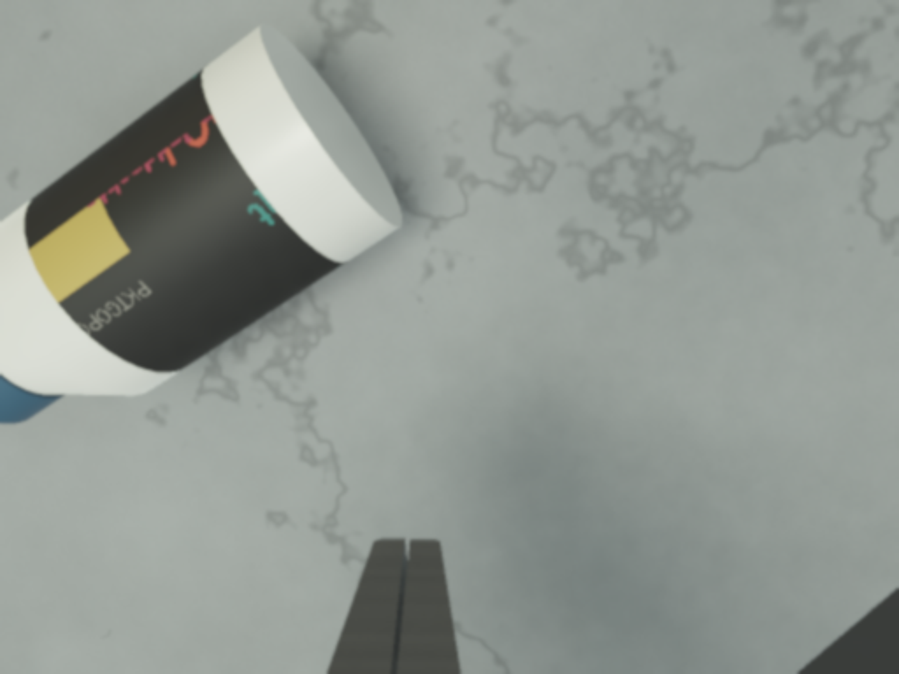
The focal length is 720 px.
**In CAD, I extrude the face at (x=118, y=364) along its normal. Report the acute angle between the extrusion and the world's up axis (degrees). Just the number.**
45

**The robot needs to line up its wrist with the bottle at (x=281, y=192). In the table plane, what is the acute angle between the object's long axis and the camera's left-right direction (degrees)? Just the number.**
33

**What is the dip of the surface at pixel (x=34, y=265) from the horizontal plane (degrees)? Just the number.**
17

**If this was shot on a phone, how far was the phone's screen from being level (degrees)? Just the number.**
13

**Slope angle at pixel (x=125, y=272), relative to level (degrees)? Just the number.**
10

